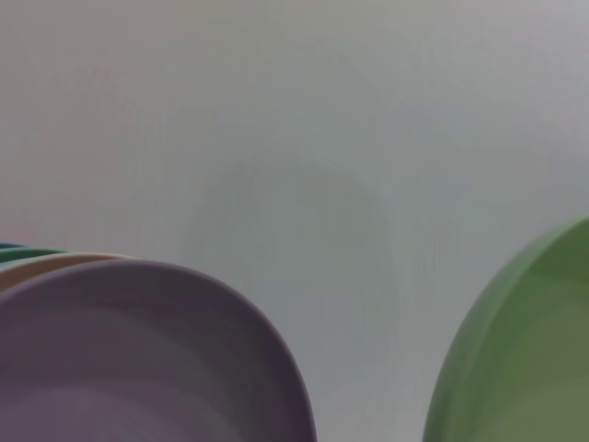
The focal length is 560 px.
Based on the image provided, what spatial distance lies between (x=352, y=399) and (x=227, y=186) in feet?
0.68

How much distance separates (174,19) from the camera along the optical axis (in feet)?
1.46

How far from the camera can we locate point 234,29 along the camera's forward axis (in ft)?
1.50

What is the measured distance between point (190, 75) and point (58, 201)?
14.0cm

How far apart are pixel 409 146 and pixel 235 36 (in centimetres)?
17.9

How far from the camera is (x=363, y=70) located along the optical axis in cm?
49.2

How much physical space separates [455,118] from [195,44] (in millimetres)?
241

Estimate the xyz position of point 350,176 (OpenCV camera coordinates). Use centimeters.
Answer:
(5.4, -4.1, 48.6)

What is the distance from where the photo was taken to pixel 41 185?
41.6cm

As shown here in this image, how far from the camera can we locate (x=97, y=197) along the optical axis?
1.405 feet

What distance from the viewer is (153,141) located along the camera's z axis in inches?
17.35

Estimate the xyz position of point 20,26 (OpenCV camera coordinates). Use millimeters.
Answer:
(-193, -142, 408)

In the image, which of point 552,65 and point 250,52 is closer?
point 250,52

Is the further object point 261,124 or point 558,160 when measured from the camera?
point 558,160

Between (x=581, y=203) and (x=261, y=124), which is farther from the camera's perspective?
(x=581, y=203)

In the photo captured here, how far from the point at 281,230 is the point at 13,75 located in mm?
230

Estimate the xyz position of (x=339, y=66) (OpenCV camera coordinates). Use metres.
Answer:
(0.044, -0.135, 0.485)

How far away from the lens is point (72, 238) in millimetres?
422

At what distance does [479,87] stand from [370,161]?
5.18 inches

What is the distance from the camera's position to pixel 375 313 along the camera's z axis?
48.5 centimetres

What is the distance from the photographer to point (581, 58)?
1.861 feet
